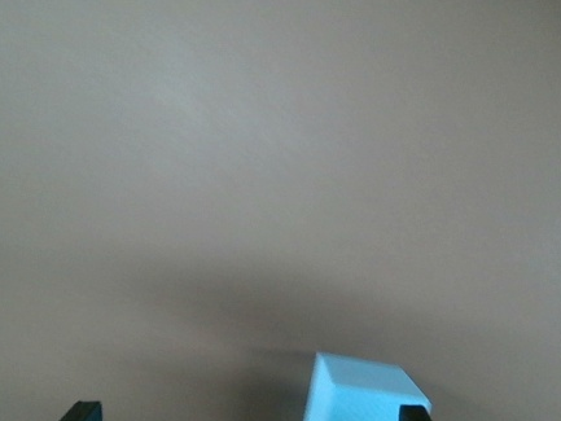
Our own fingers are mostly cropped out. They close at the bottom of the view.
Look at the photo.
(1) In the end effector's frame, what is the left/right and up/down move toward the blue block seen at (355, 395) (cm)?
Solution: Right: 5.1 centimeters, down: 4.7 centimeters.
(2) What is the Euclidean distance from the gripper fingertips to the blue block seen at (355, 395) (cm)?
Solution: ~13.7 centimeters.
